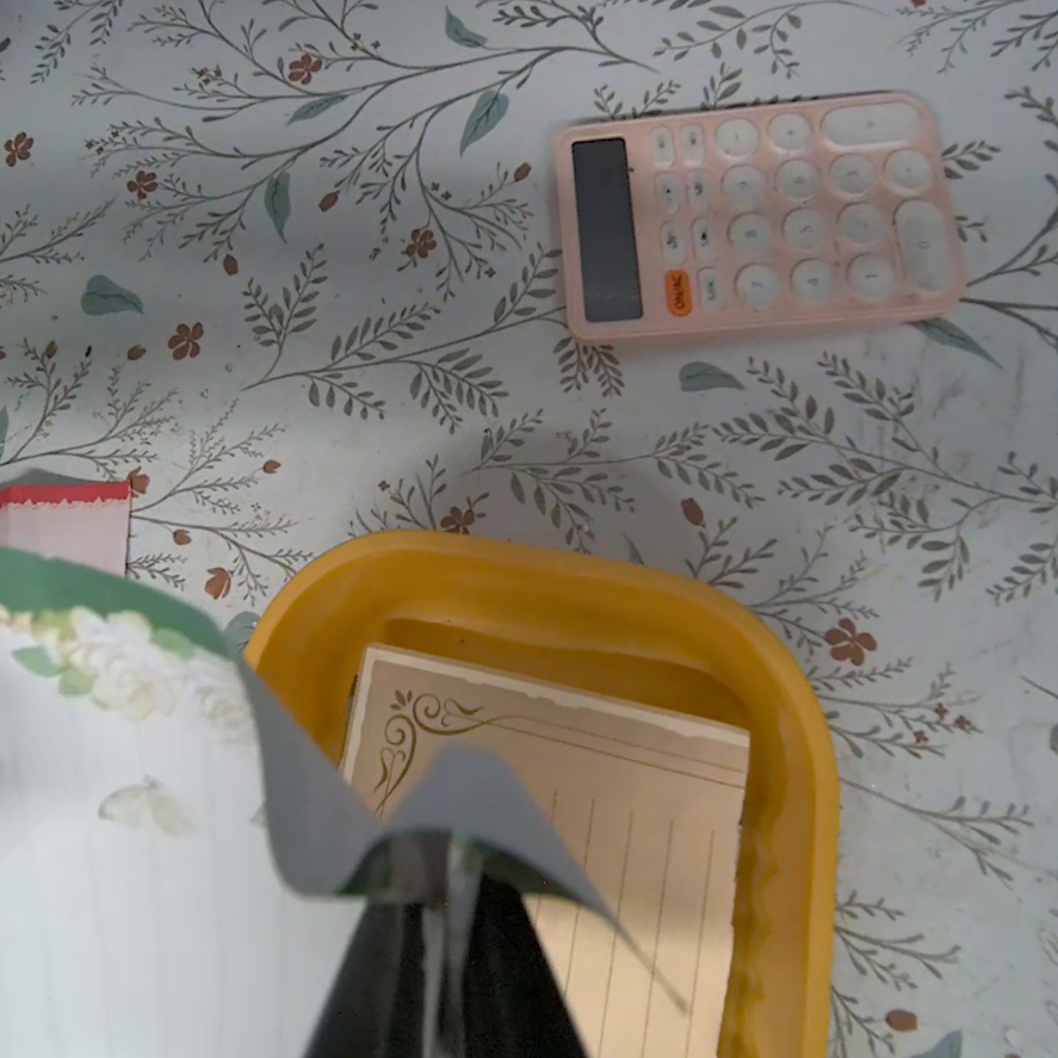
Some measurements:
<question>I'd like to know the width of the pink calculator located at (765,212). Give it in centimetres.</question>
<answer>8.7 centimetres</answer>
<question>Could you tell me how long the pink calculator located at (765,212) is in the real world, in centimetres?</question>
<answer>14.4 centimetres</answer>
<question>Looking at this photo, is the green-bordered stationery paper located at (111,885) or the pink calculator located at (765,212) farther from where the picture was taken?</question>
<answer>the pink calculator</answer>
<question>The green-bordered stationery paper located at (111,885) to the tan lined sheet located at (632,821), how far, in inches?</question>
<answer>7.1 inches</answer>
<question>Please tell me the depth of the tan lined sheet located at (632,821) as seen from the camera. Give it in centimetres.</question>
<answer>25.6 centimetres</answer>
